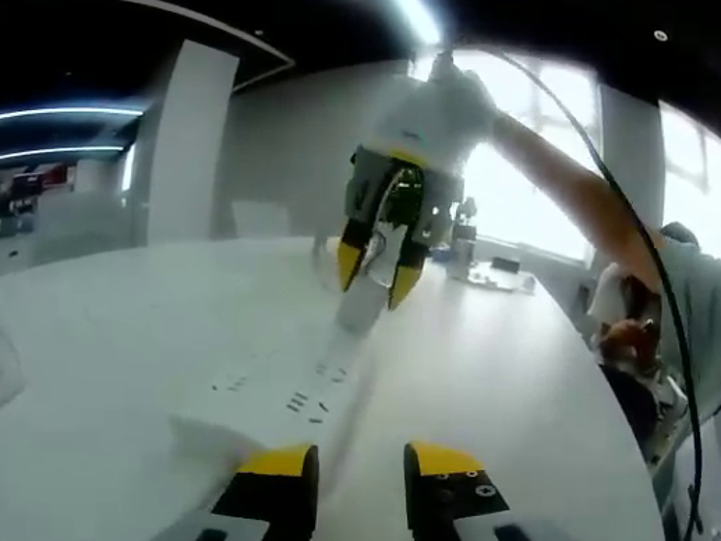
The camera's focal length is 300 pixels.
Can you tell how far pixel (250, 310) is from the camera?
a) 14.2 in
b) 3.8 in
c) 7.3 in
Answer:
a)
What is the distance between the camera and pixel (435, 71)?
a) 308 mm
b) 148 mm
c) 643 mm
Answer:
b)
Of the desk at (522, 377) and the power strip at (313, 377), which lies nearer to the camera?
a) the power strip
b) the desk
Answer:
a)
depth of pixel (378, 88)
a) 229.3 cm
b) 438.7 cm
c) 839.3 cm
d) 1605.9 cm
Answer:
a)
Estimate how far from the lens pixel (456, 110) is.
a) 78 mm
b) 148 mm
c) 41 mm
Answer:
b)
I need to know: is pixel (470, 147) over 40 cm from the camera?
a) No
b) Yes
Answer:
a)
